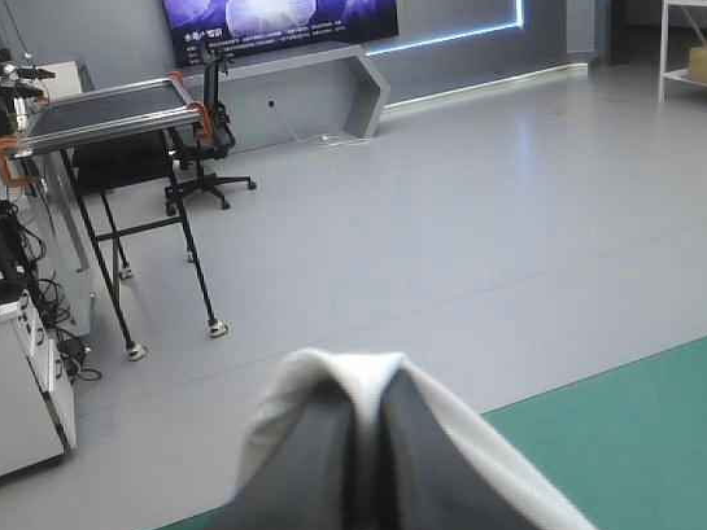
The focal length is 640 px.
Work out whether the point at (393, 451) or the point at (234, 100) is the more distant one. The point at (234, 100).
depth from camera for the point at (153, 71) 4.68m.
Which one is closer up, the point at (219, 338) or the point at (183, 57)? The point at (219, 338).
camera to the point at (114, 364) distance pls 2.83m.
